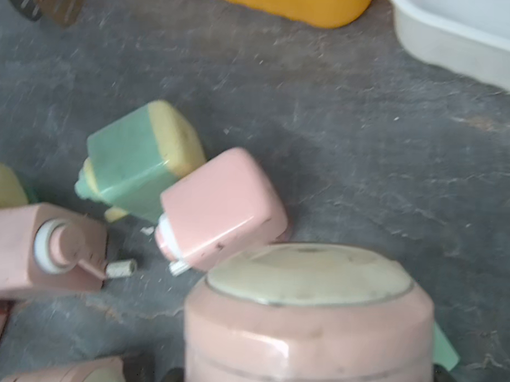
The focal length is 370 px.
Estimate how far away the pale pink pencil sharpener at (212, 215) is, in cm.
23.4
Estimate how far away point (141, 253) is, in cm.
31.4
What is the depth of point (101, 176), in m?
0.251
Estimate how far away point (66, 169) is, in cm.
35.3
